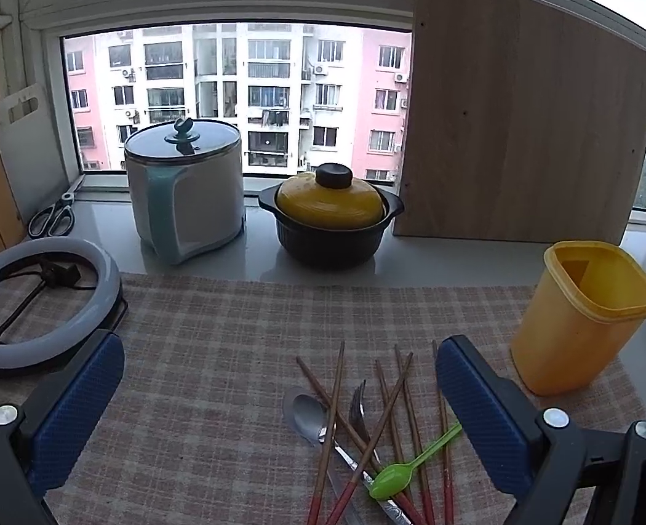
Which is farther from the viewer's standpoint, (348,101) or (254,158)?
(254,158)

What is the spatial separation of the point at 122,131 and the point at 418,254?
0.571 metres

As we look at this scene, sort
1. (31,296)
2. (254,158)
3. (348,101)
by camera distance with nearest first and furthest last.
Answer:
(31,296)
(348,101)
(254,158)

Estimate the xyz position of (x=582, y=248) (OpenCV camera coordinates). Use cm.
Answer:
(30.1, -0.9, 36.2)

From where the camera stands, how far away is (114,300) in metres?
0.394

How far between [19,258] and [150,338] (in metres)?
0.264

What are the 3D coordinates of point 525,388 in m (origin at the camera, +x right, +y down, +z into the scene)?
(0.234, 0.147, 0.373)

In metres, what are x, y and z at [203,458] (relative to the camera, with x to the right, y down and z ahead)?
(-0.098, 0.174, 0.287)

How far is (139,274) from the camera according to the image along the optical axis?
0.464 meters

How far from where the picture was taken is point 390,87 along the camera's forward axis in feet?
1.969

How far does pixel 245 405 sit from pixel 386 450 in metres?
0.139

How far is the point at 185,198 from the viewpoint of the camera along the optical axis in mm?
440

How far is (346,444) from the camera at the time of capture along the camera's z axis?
31.8 centimetres

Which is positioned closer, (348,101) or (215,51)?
(215,51)

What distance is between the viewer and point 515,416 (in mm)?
74

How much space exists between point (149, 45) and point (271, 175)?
328 millimetres

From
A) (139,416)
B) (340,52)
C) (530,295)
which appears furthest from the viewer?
(340,52)

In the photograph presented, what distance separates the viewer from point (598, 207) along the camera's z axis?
60.1 cm

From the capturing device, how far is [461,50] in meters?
0.461

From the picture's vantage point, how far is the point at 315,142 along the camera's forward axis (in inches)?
25.80

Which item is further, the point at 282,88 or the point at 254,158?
the point at 254,158

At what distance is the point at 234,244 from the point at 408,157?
29.0cm

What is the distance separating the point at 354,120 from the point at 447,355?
0.596 meters
